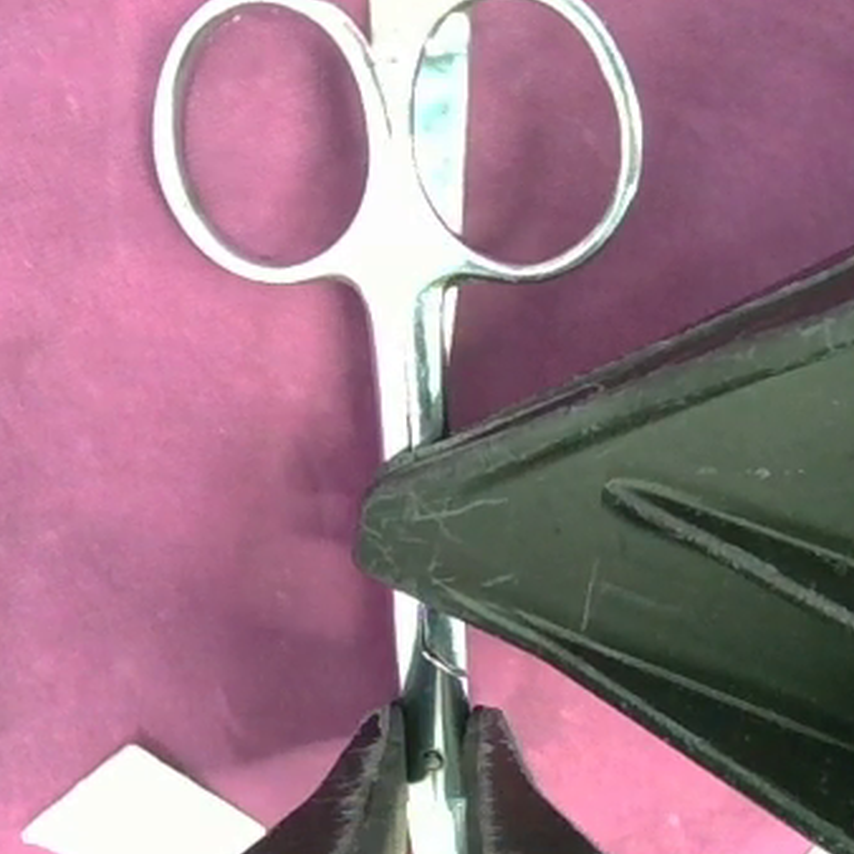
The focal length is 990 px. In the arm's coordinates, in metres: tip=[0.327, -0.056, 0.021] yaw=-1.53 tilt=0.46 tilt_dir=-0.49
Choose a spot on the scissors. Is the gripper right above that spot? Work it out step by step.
Scissors: at (400, 256)
Spot straight below the gripper: (444, 719)
Error right in the image ≈ -0.004 m
Error up in the image ≈ 0.067 m
Image right, in the arm's axes = (cos(yaw), sin(yaw)) = (cos(-1.53), sin(-1.53)) = (0.041, -0.999)
Image up, in the arm's axes = (-sin(yaw), cos(yaw)) = (0.999, 0.041)
Move = error right × image right + error up × image up = -0.004 × (0.041, -0.999) + 0.067 × (0.999, 0.041) = (0.067, 0.007) m
Goal = tip + move = (0.327, -0.056) + (0.067, 0.007) = (0.394, -0.049) m
Distance to move = √(0.067² + 0.007²) = 0.067 m
Lined up (within 0.02 m)? 0.067 ≥ 0.02, so no
